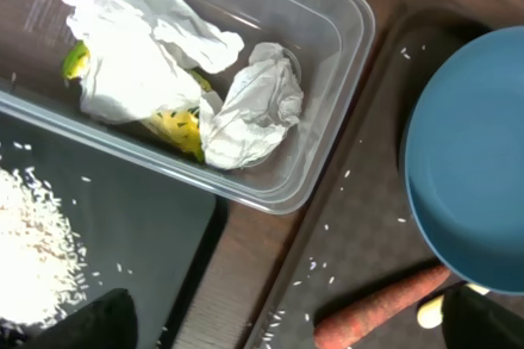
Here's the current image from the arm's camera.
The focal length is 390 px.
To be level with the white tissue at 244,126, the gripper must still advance 17.5 cm.
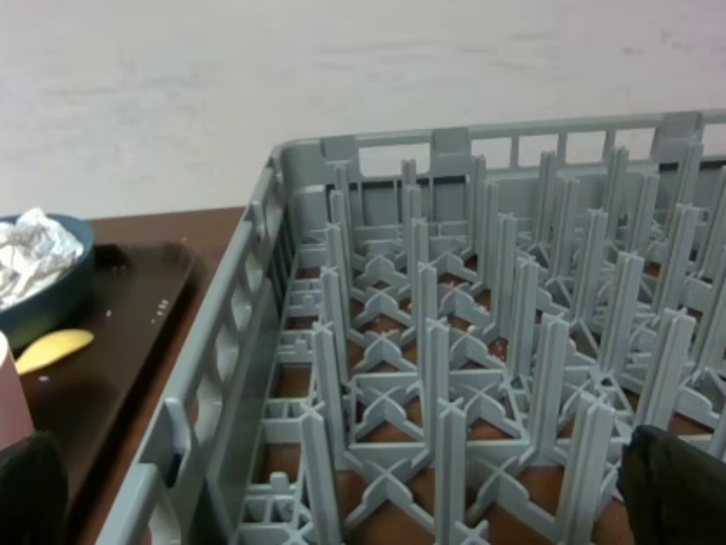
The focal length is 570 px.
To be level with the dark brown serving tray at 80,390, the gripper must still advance 23.7 cm.
